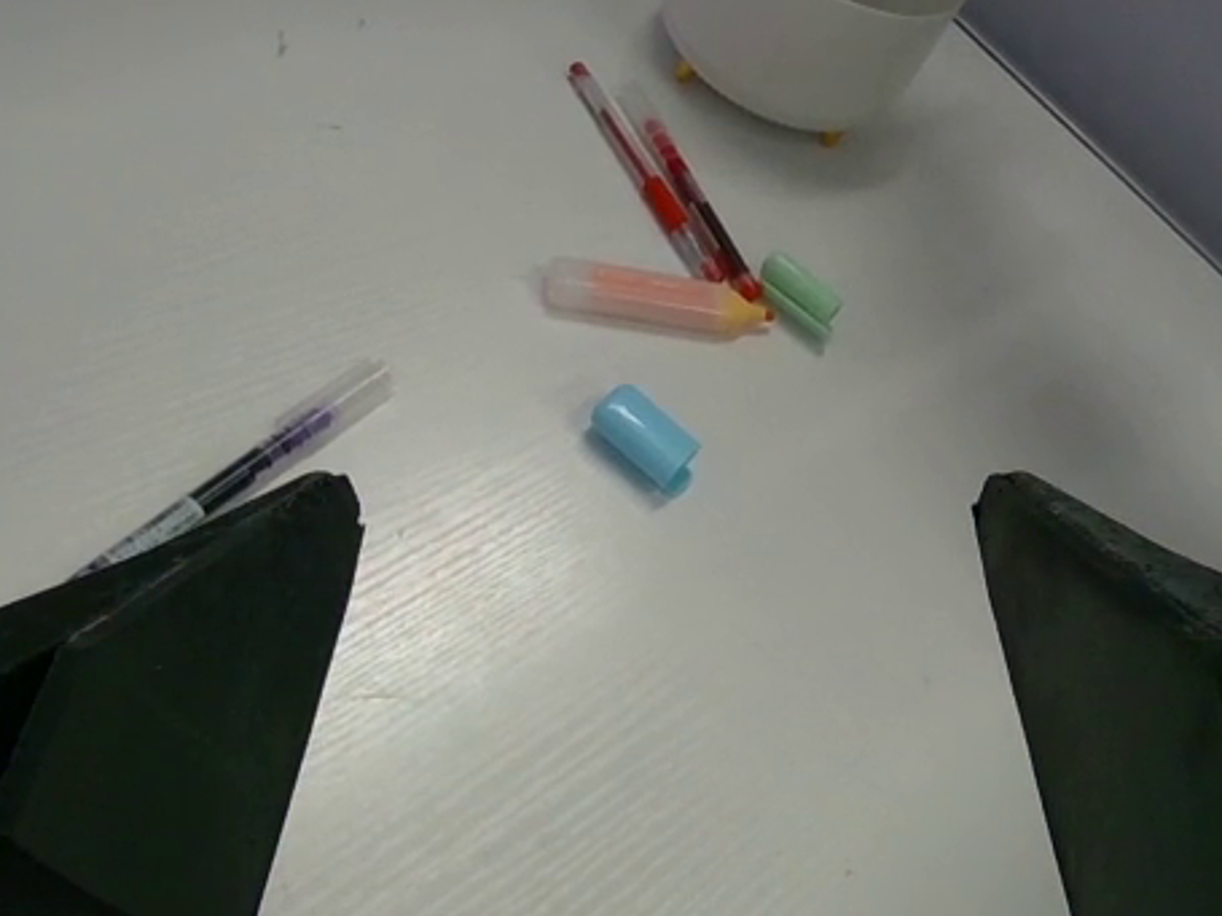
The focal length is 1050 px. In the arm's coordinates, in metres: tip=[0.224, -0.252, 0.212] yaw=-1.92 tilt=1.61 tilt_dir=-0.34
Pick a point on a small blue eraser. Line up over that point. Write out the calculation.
Small blue eraser: at (629, 423)
Going straight down, the gripper lands at: (428, 887)
Gap right in the picture ≈ 0.045 m
Gap up in the picture ≈ 0.163 m
Picture right, in the arm's axes = (cos(yaw), sin(yaw)) = (cos(-1.92), sin(-1.92)) = (-0.342, -0.940)
Picture up, in the arm's axes = (-sin(yaw), cos(yaw)) = (0.940, -0.342)
Move = gap right × picture right + gap up × picture up = 0.045 × (-0.342, -0.940) + 0.163 × (0.940, -0.342) = (0.138, -0.098) m
Target = tip + move = (0.224, -0.252) + (0.138, -0.098) = (0.362, -0.350) m
Distance to move = √(0.138² + (-0.098)²) = 0.169 m
Lined up already (within 0.02 m)? 0.169 ≥ 0.02, so no
